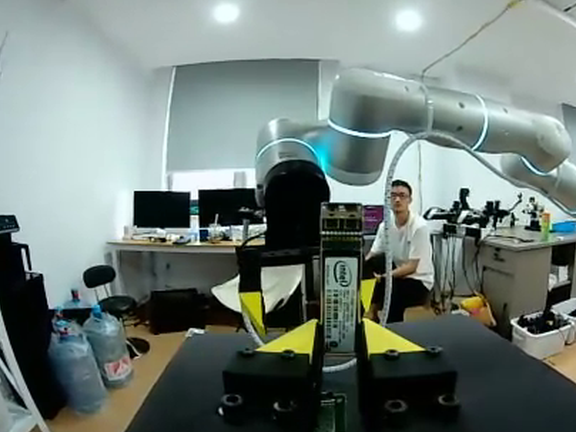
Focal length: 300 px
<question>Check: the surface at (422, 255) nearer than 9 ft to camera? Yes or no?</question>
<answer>Yes.</answer>
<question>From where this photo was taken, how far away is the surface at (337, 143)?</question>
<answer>Approximately 1.4 ft.</answer>
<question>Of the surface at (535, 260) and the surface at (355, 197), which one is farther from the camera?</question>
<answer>The surface at (355, 197).</answer>
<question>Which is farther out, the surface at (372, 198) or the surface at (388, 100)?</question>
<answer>The surface at (372, 198).</answer>
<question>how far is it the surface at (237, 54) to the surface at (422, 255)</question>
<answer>Approximately 8.5 ft.</answer>
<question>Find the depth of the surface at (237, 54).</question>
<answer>Approximately 9.1 ft.</answer>
